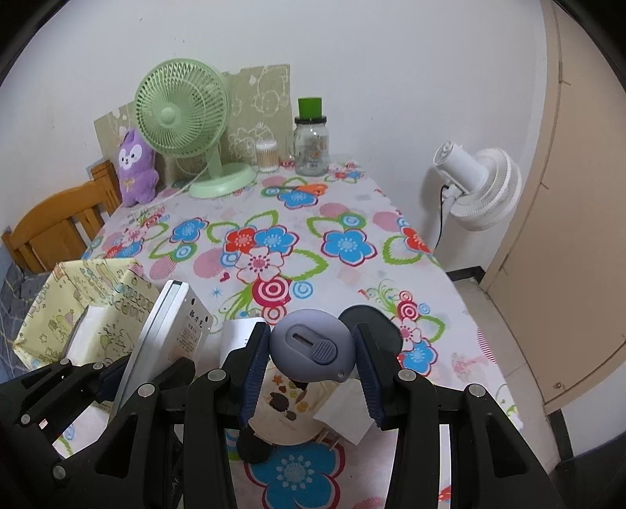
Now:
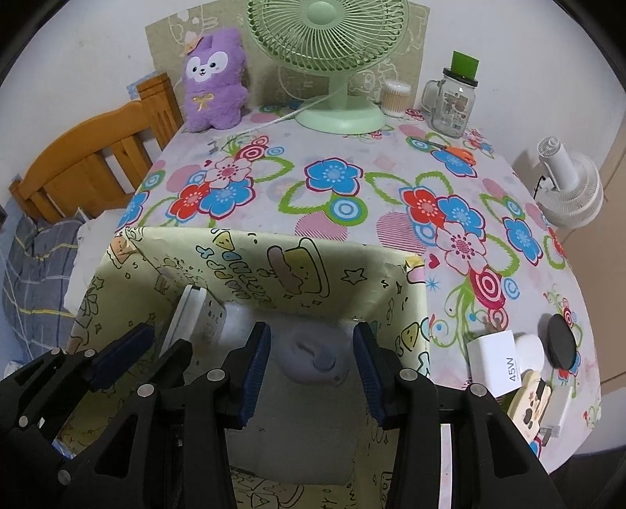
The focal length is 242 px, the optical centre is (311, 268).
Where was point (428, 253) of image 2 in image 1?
[223, 272]
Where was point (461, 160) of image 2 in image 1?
[308, 194]
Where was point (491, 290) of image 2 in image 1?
[275, 292]
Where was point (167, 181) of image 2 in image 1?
[103, 243]
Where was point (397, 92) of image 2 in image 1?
[264, 150]
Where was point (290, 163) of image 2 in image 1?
[168, 226]
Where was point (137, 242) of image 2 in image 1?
[65, 269]
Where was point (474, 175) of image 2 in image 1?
[314, 203]
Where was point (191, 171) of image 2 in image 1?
[116, 236]
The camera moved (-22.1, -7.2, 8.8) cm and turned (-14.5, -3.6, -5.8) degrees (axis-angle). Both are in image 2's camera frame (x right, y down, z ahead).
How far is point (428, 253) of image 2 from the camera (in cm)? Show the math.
Match in image 1: (223, 272)
Lens distortion: too large to triangulate
Depth by eye ≈ 23.2 cm
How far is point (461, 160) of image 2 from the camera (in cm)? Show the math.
Match in image 1: (308, 194)
Lens distortion: too large to triangulate
Depth by eye ≈ 33.1 cm
